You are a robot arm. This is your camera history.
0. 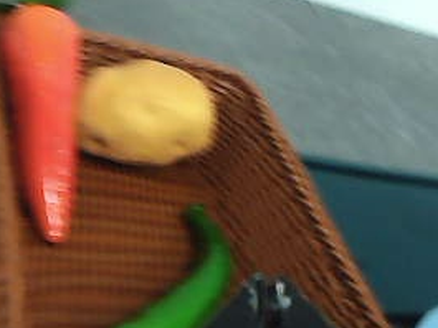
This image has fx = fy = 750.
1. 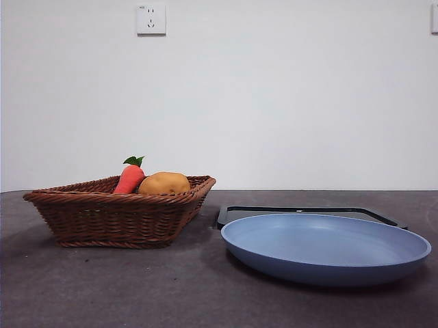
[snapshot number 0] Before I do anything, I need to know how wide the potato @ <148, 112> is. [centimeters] about 8.4 cm
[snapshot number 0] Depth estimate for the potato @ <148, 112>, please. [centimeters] about 43.7 cm
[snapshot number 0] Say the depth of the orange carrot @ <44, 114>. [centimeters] about 40.2 cm
